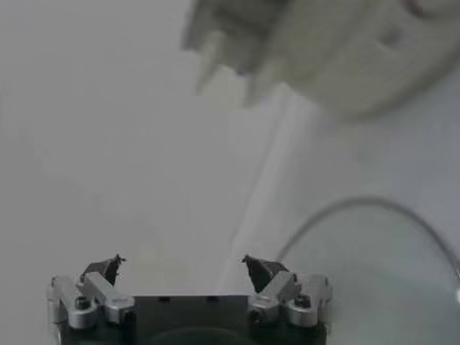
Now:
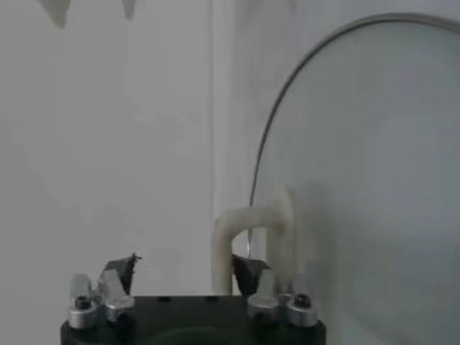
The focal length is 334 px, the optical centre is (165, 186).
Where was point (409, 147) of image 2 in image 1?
[403, 290]
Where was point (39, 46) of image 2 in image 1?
[144, 69]
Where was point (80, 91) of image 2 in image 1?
[161, 117]
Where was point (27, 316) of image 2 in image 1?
[45, 278]
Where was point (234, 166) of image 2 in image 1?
[264, 229]
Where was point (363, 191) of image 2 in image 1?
[365, 301]
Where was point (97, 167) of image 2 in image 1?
[150, 181]
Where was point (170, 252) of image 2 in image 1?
[179, 271]
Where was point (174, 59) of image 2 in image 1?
[244, 121]
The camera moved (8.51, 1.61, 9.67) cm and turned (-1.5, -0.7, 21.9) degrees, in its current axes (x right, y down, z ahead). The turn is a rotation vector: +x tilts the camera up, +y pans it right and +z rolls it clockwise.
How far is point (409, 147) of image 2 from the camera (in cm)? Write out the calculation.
In image 1: (403, 290)
Lens distortion: small
Corrected for the turn = (403, 290) rotated by (1.5, 0.7, -21.9) degrees = (428, 184)
Disparity in y = 184 - 147 = 37 px
Pixels from centre = 184 - 186 = -2 px
Depth = (focal length × move down - pixels from centre × move ahead) / disparity = (334 × 1.61 - (-2) × 9.67) / 37 = (537.74 - (-19.34)) / 37 = 557.08 / 37 = 15.1 cm
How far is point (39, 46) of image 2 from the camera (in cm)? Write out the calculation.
In image 1: (144, 69)
Lens distortion: small
Corrected for the turn = (144, 69) rotated by (1.5, 0.7, -21.9) degrees = (104, 75)
Disparity in x = 104 - 39 = 65 px
Pixels from centre = 104 - 165 = -61 px
Depth = (focal length × move right - pixels from centre × move ahead) / disparity = (334 × 8.51 - (-61) × 9.67) / 65 = (2842.34 - (-589.87)) / 65 = 3432.21 / 65 = 52.8 cm
